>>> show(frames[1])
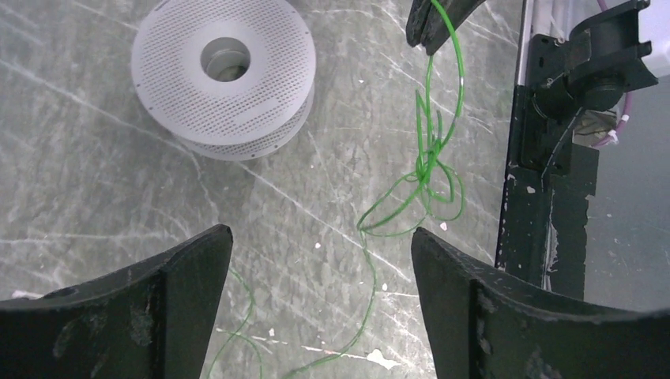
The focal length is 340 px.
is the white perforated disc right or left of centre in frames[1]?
Left.
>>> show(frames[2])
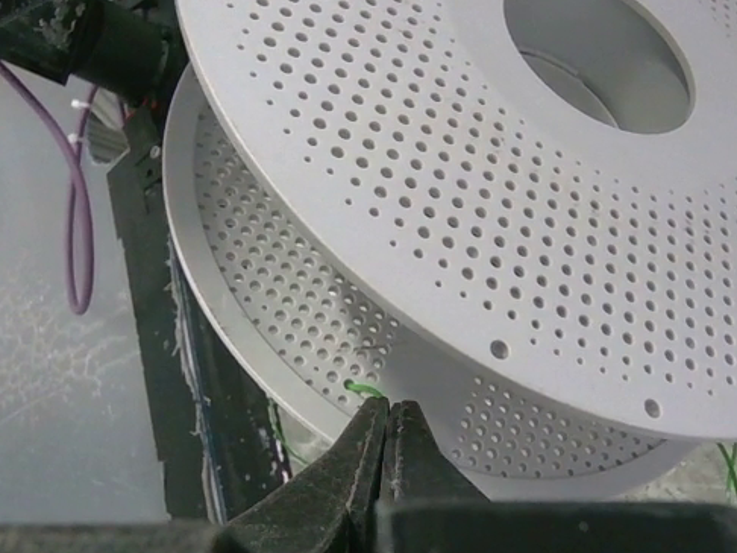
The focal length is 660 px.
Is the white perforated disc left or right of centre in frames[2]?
Right.
